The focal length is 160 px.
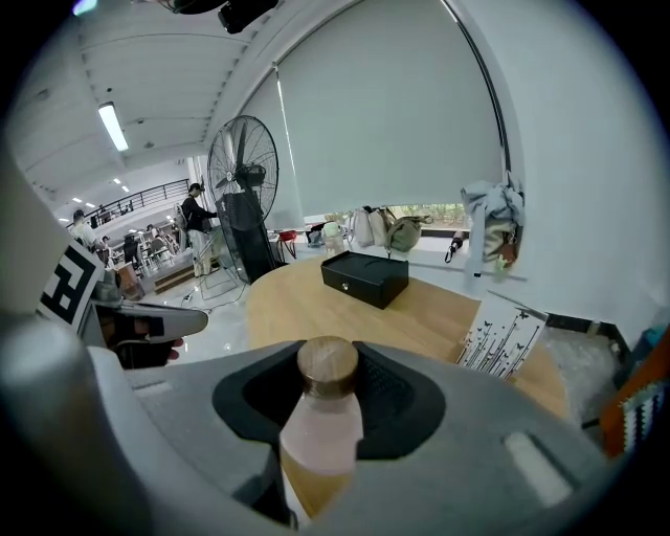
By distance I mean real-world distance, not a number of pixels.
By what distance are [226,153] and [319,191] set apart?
2.742 feet

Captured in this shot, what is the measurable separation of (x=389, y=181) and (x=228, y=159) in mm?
1137

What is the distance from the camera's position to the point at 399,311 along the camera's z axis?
1.161ft

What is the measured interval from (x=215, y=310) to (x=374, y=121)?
209.8 centimetres

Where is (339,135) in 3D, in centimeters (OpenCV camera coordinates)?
(4.8, -103.3, 104.7)

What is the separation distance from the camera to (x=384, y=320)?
338 millimetres

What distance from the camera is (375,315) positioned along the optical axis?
35.9cm

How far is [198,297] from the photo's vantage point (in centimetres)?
163.5

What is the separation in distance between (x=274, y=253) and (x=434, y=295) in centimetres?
194.6

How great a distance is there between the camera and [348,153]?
1082 millimetres

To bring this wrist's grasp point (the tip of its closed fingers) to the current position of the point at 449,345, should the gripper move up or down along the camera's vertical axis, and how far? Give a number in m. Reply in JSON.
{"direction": "down", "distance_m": 0.093}

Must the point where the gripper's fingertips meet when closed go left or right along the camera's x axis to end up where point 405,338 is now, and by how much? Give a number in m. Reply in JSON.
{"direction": "right", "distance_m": 0.148}

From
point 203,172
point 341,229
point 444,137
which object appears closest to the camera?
point 444,137

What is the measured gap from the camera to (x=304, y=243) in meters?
1.552

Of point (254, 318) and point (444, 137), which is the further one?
point (444, 137)

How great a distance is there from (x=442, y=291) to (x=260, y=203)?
1.078 metres

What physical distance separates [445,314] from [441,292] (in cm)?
8.8

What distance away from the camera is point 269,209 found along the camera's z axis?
86.2cm

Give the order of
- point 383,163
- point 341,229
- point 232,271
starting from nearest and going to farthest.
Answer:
point 383,163 → point 341,229 → point 232,271

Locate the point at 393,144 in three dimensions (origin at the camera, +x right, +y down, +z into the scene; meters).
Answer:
(0.398, -0.811, 0.874)

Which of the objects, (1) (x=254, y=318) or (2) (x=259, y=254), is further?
(2) (x=259, y=254)

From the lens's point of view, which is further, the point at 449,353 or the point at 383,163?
the point at 383,163

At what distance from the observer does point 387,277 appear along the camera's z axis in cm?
36.8

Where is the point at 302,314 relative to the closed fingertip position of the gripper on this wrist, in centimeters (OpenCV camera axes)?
(-7.8, 7.8, 30.7)

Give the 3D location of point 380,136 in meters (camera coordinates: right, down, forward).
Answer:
(0.322, -0.889, 0.888)

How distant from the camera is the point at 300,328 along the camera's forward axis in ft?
1.198

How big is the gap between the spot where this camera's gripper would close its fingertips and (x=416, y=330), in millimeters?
266
